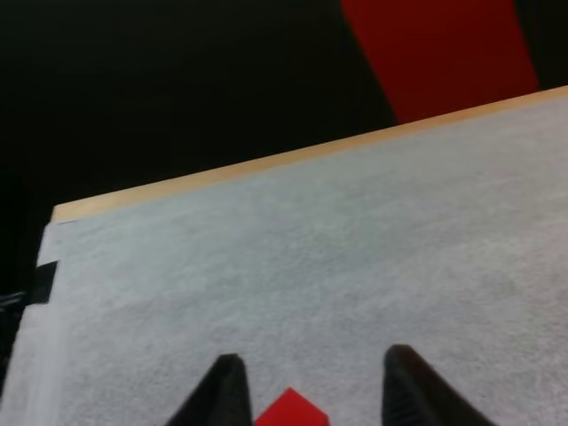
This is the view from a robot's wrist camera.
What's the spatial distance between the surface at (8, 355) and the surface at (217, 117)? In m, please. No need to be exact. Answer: 0.61
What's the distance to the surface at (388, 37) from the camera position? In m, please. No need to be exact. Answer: 1.02
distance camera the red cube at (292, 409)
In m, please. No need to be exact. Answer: 0.39
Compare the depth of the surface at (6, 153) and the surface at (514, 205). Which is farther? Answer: surface at (6, 153)
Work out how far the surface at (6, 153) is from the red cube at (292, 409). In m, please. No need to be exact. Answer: 0.84
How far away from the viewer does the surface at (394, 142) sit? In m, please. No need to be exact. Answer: 0.75
